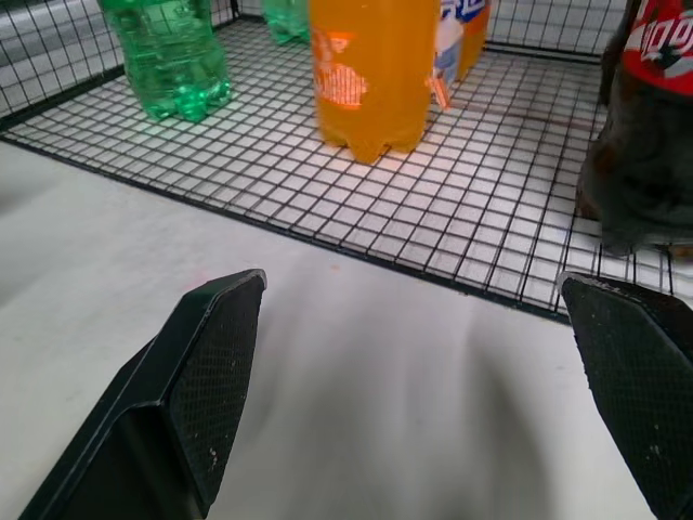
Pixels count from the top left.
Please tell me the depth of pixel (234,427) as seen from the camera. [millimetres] Looks like 81 millimetres.
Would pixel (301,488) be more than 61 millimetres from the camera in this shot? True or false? True.
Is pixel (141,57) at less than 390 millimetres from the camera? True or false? True.
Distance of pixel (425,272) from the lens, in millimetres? Approximately 175 millimetres.
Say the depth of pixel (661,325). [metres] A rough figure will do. 0.07 metres from the camera.
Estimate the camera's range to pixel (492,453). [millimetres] Roughly 123 millimetres from the viewpoint.
